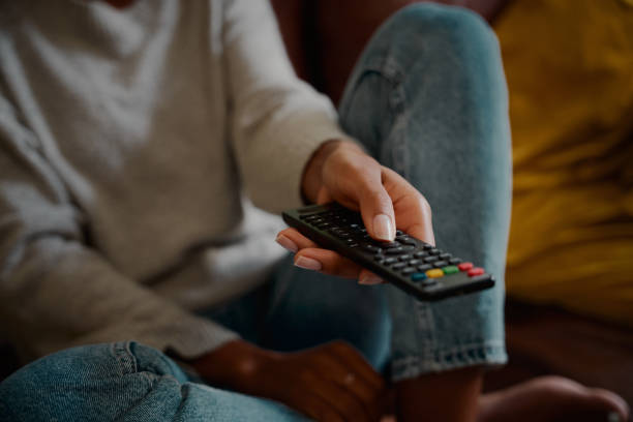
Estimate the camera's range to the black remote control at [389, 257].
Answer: 45.0 cm
